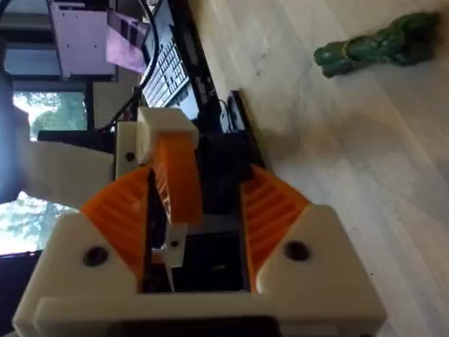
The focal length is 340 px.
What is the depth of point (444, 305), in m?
0.224
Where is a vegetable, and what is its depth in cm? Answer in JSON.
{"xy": [374, 47], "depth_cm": 23.8}
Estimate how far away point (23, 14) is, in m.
2.517
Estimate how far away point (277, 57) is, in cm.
42.2
